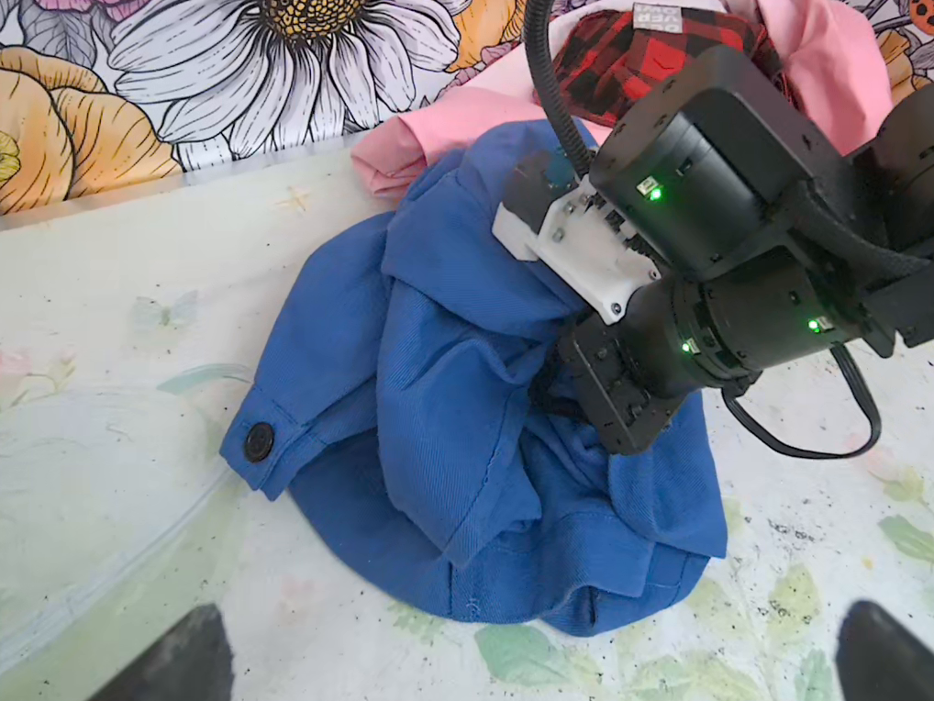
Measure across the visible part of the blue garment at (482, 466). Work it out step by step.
True size: about 26.9 cm
Opposite edges: (352, 227), (574, 634)
Apparent size = sqrt((574 - 352)^2 + (634 - 227)^2) = 464 px
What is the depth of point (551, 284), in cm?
32.6
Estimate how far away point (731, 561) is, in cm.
40.0
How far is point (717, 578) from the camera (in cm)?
39.1
